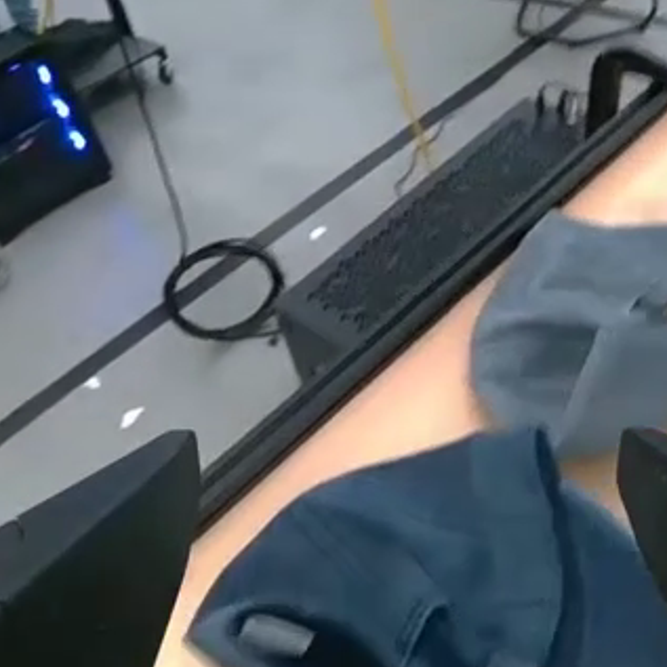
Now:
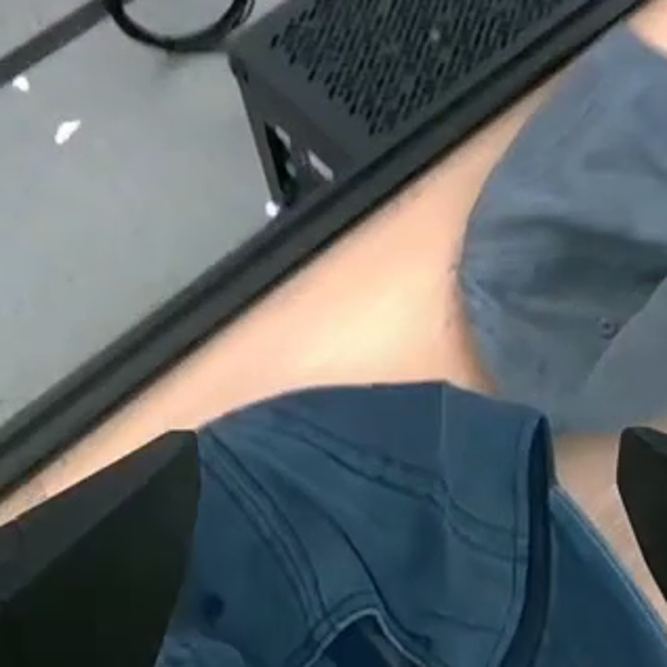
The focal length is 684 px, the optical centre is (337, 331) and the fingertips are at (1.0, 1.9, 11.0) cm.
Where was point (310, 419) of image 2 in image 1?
[375, 479]
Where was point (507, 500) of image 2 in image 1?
[530, 497]
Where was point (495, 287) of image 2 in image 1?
[497, 376]
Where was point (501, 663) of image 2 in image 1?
[558, 626]
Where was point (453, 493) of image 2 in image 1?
[488, 505]
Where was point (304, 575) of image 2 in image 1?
[386, 591]
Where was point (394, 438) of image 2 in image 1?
[438, 480]
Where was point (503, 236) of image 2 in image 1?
[495, 340]
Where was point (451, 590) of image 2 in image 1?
[502, 574]
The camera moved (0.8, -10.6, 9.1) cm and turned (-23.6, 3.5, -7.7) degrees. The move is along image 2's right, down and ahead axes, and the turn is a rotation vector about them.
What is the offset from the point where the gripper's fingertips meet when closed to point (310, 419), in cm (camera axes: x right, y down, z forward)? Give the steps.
Same point in image 1: (375, 479)
Lens distortion: small
With the camera's turn undone = (375, 479) rotated by (23.6, -3.5, 7.7) degrees = (332, 195)
Parallax in y = 195 - 419 = -224 px
Pixels from centre = 195 - 331 = -136 px
Depth = (focal length · move down - pixels from centre · move ahead) / parallax = (684 · (-10.6) - (-136) · 9.1) / (-224) = (-7250.4 - (-1237.6)) / (-224) = -6012.8 / (-224) = 26.8 cm
Right of the camera = (x - centre x) · depth / focal length = (310 - 337) · 26.8 / 684 = -1.1 cm
Down from the camera = (y - centre y) · depth / focal length = (419 - 331) · 26.8 / 684 = 3.4 cm
Offset = (right, down, depth) - fingertips = (-1.1, 3.4, 26.8) - (1.0, 1.9, 11.0) = (-2.1, 1.5, 15.8) cm
Between the fingers? no
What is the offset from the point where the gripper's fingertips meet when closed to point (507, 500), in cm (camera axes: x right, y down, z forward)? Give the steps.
Same point in image 1: (530, 497)
Lens distortion: small
With the camera's turn undone = (530, 497) rotated by (23.6, -3.5, 7.7) degrees = (478, 232)
Parallax in y = 232 - 500 = -268 px
Pixels from centre = 232 - 331 = -99 px
Depth = (focal length · move down - pixels from centre · move ahead) / parallax = (684 · (-10.6) - (-99) · 9.1) / (-268) = (-7250.4 - (-900.9)) / (-268) = -6349.5 / (-268) = 23.7 cm
Right of the camera = (x - centre x) · depth / focal length = (507 - 337) · 23.7 / 684 = 5.9 cm
Down from the camera = (y - centre y) · depth / focal length = (500 - 331) · 23.7 / 684 = 5.9 cm
Offset = (right, down, depth) - fingertips = (5.9, 5.9, 23.7) - (1.0, 1.9, 11.0) = (4.9, 4.0, 12.7) cm
Between the fingers? no
